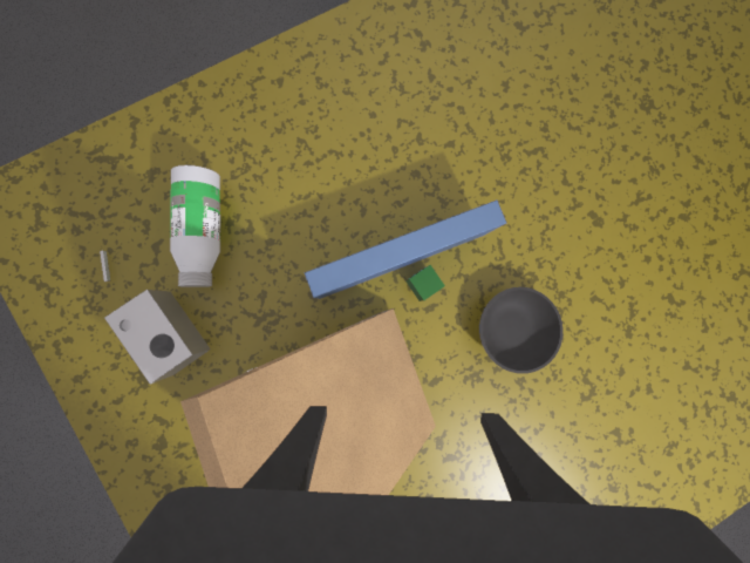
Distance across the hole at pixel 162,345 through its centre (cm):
2
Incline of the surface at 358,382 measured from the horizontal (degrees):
54
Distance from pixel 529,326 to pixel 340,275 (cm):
22
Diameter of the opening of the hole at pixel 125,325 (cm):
1
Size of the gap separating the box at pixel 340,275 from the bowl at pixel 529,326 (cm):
6
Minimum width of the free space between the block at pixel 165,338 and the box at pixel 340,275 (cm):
13
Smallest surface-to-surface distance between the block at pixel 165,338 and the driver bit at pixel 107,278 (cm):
4
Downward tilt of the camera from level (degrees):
84
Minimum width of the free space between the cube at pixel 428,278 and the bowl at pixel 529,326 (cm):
5
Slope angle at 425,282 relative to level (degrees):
0
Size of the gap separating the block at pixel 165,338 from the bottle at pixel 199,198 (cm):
2
